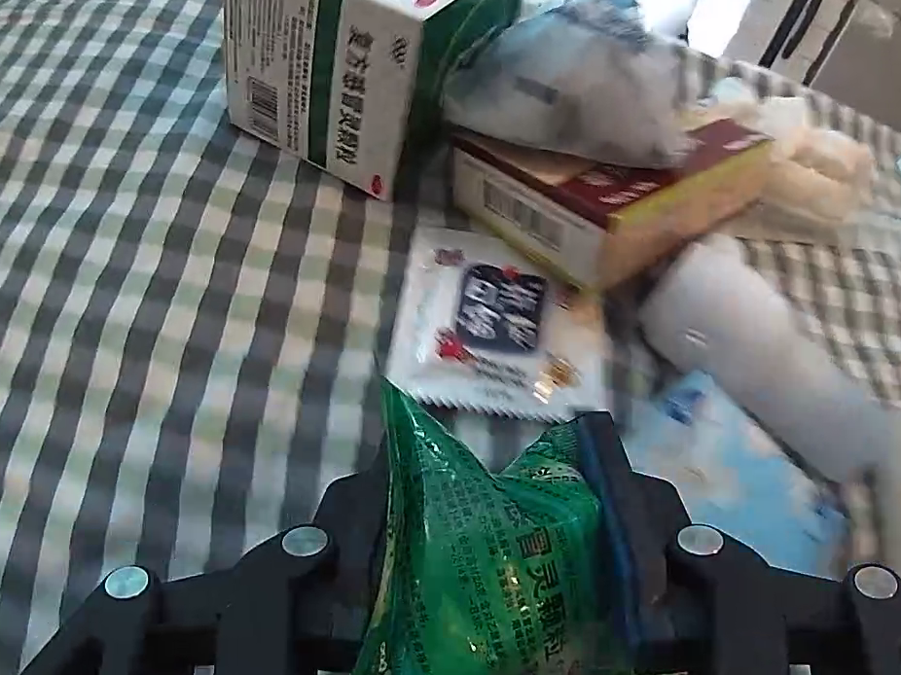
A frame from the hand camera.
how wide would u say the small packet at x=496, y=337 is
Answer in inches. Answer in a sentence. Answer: The small packet at x=496, y=337 is approximately 2.7 inches in width.
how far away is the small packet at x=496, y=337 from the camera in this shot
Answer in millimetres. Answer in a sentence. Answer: The small packet at x=496, y=337 appears at a camera distance of 190 millimetres.
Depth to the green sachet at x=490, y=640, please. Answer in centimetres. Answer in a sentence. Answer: The distance from the camera to the green sachet at x=490, y=640 is 7.3 centimetres.
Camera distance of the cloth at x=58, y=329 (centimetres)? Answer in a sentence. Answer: The cloth at x=58, y=329 is at a depth of 15.1 centimetres.
